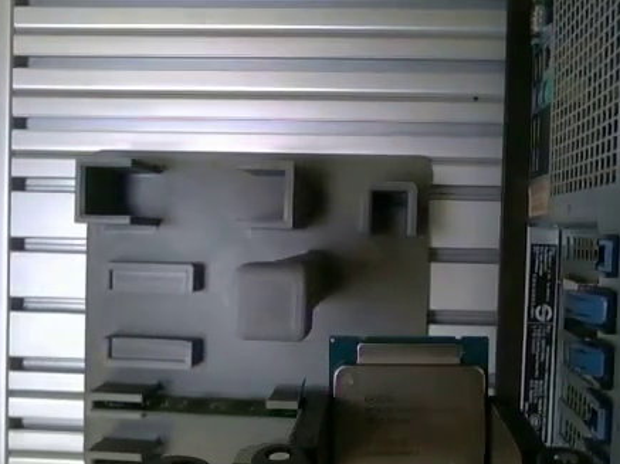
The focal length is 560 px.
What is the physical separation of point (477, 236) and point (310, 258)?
0.368 feet

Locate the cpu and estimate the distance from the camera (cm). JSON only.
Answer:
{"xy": [407, 429], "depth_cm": 15.3}

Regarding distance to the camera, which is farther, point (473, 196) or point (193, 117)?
point (193, 117)

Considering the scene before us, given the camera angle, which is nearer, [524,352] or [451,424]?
[451,424]

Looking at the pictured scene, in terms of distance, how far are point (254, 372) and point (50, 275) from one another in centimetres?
15.0

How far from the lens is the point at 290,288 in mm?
214

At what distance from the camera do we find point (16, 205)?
38.7 centimetres

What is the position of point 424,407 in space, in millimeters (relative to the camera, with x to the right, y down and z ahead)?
(32, 49, 153)

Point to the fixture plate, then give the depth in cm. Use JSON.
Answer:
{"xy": [251, 203], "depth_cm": 35.9}

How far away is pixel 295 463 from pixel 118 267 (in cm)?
27.5

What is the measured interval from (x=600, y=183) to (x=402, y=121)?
0.523ft

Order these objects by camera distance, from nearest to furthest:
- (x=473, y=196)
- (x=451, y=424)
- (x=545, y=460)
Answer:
(x=545, y=460) < (x=451, y=424) < (x=473, y=196)

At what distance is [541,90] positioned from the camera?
30.2cm

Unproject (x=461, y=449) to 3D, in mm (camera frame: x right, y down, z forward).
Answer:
(42, 61, 151)

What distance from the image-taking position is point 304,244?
35.4 cm

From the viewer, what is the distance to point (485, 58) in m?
0.34

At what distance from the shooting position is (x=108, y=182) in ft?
1.17

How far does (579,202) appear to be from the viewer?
234mm

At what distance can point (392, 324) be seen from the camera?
347 mm
